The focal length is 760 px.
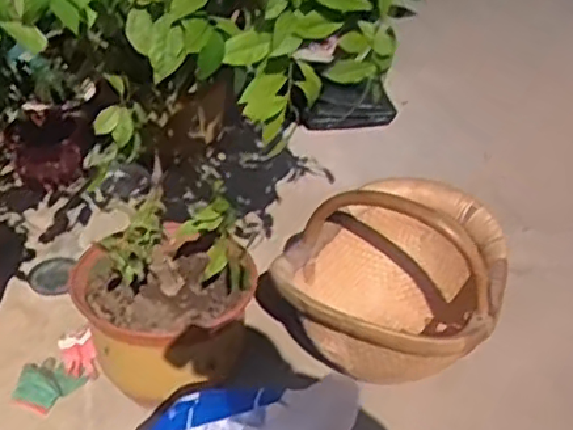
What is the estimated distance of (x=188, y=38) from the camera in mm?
930

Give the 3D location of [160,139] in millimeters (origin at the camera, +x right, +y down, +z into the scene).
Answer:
(-380, -228, 2307)

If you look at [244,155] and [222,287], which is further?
[244,155]

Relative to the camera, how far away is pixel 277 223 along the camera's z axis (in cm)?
243.2

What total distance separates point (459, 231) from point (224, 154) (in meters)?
1.09

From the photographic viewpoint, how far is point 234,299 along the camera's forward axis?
5.251ft

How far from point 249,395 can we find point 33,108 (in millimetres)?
1591

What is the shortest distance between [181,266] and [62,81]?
0.94 metres

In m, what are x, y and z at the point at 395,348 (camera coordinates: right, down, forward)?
(0.212, 0.259, 1.469)

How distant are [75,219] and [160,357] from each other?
2.750 ft

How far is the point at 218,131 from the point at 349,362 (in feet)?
3.50

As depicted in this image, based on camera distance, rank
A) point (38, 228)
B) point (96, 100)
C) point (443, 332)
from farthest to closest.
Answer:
point (96, 100) > point (38, 228) > point (443, 332)

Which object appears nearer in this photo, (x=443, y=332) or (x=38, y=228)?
(x=443, y=332)

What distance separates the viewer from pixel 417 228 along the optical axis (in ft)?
6.01

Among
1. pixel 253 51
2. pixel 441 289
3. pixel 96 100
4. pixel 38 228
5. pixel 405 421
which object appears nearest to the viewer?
pixel 253 51

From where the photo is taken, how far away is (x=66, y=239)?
7.143 ft

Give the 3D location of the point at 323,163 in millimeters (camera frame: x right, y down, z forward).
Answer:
(123, -173, 2539)

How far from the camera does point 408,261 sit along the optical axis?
6.289ft

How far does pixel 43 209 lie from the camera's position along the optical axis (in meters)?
2.20

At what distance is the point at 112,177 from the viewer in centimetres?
231.0

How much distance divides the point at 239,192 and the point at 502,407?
1095 mm

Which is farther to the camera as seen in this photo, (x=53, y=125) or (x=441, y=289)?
(x=53, y=125)

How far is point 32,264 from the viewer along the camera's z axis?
206.3 cm
